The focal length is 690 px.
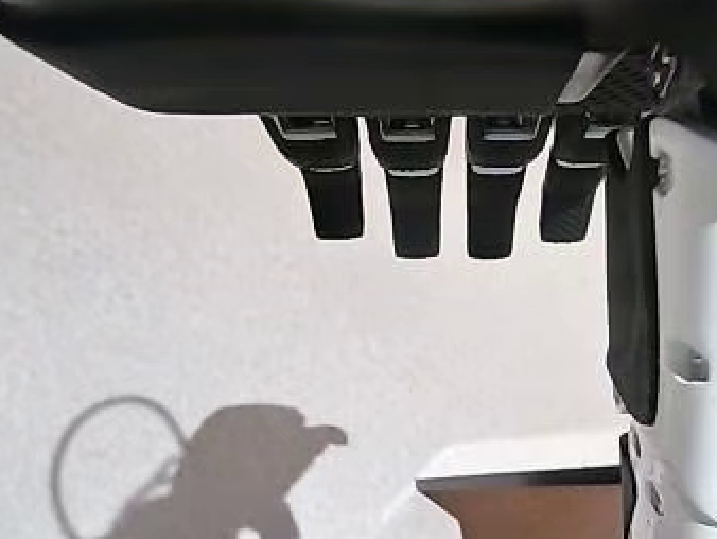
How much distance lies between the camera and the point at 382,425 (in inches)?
24.11

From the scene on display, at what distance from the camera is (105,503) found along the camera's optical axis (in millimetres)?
539

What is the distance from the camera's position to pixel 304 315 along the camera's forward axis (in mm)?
646

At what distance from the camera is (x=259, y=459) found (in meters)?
0.576

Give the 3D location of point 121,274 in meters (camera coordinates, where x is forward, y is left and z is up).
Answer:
(0.625, 0.198, -0.006)

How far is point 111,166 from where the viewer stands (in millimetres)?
671

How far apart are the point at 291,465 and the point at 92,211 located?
0.283 m

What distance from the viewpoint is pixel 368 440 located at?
60.4 centimetres

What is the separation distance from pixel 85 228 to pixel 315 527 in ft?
1.058

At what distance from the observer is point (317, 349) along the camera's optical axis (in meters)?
0.632

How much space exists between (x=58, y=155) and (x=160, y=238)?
0.116m

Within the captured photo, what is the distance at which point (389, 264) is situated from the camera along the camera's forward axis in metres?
0.691

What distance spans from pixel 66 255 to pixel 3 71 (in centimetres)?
19.9

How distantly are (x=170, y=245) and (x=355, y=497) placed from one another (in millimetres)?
277

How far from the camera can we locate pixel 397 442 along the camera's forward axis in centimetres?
60.8

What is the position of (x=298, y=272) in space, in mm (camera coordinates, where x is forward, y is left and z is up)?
(665, 55, -4)

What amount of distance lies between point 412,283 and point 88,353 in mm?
290

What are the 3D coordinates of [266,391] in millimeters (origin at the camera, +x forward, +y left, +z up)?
(604, 77, -105)
